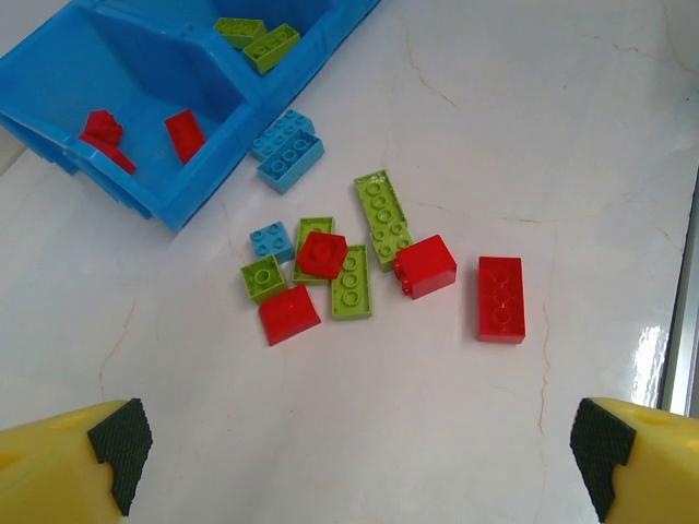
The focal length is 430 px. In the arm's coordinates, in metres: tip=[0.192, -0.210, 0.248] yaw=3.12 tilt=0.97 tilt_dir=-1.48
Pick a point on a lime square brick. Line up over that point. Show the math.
Lime square brick: pixel (263, 277)
Where the gripper would land: (415, 476)
Error right in the image ≈ -0.117 m
Error up in the image ≈ 0.156 m
Image right, in the arm's axes = (cos(yaw), sin(yaw)) = (cos(3.12), sin(3.12)) = (-1.000, 0.022)
Image up, in the arm's axes = (-sin(yaw), cos(yaw)) = (-0.022, -1.000)
Move = error right × image right + error up × image up = -0.117 × (-1.000, 0.022) + 0.156 × (-0.022, -1.000) = (0.114, -0.159) m
Goal = tip + move = (0.192, -0.210) + (0.114, -0.159) = (0.306, -0.369) m
Distance to move = √(0.114² + (-0.159)²) = 0.196 m
Lined up already (within 0.02 m)? 0.196 ≥ 0.02, so no
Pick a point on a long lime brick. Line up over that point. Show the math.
Long lime brick: pixel (351, 288)
Where the gripper would land: (415, 476)
Error right in the image ≈ -0.042 m
Error up in the image ≈ 0.141 m
Image right, in the arm's axes = (cos(yaw), sin(yaw)) = (cos(3.12), sin(3.12)) = (-1.000, 0.022)
Image up, in the arm's axes = (-sin(yaw), cos(yaw)) = (-0.022, -1.000)
Move = error right × image right + error up × image up = -0.042 × (-1.000, 0.022) + 0.141 × (-0.022, -1.000) = (0.039, -0.142) m
Goal = tip + move = (0.192, -0.210) + (0.039, -0.142) = (0.231, -0.352) m
Distance to move = √(0.039² + (-0.142)²) = 0.147 m
Lined up already (within 0.02 m)? 0.147 ≥ 0.02, so no
